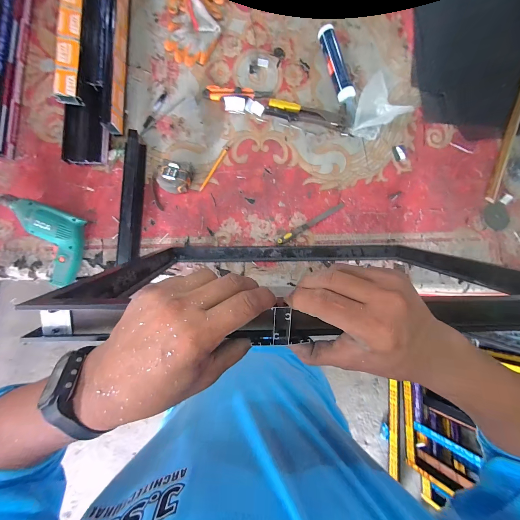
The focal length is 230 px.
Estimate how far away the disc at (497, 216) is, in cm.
72.0
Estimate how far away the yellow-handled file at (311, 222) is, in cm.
66.1
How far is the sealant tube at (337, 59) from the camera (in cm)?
69.6
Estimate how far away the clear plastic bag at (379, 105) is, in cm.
65.9
